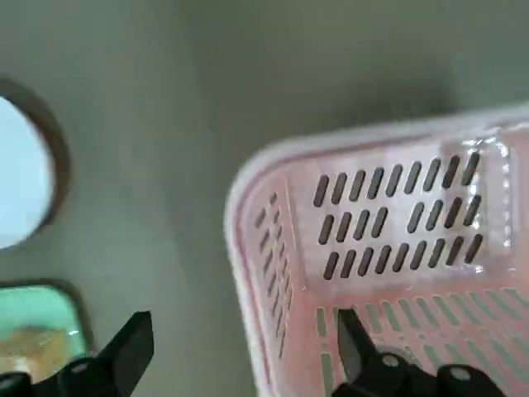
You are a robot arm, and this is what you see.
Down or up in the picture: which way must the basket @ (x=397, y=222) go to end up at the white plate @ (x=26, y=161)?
Up
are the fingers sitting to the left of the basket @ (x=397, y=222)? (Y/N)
Y
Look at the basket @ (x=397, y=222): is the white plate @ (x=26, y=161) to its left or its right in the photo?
Left
